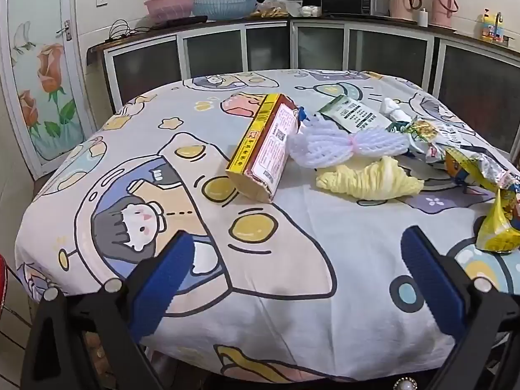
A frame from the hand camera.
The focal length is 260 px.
Operator: Turning the camera which way, right or left, would succeed in moving the crumpled pale-yellow wrapper toward the centre of the frame?
Robot: Right
Operator: Would a gripper starting at the right edge of the image have less or more risk of hitting the green-white packet at (353, 115) than one at the left edge?
Robot: More
Operator: If the camera panned right, would the crumpled pale-yellow wrapper's distance from the centre of the view grow?
Robot: No
Operator: If I tell someone to run a cable straight from the camera to one object, which needs less cable, the green-white packet at (353, 115) or the crumpled pale-yellow wrapper?
Robot: The crumpled pale-yellow wrapper
